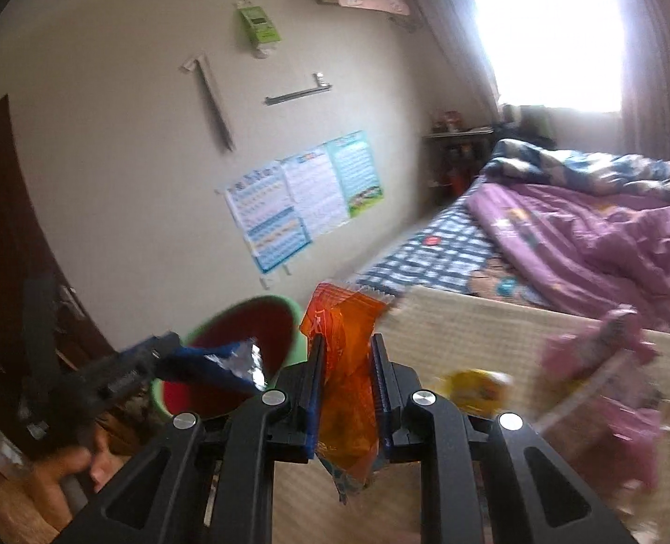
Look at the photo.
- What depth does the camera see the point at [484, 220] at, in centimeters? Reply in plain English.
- The camera is separated from the point at [484, 220] by 117.5 cm.
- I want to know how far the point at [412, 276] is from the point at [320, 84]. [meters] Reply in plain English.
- A string stretched from the point at [412, 276] to the point at [320, 84] would measure 1.497 m.
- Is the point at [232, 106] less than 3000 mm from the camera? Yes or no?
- yes
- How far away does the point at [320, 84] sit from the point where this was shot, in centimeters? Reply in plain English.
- Measured from the camera, the point at [320, 84] is 166.6 cm away.
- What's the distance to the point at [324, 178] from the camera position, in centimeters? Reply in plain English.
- Measured from the camera, the point at [324, 178] is 185.6 cm away.
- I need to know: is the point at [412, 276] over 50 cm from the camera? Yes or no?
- yes
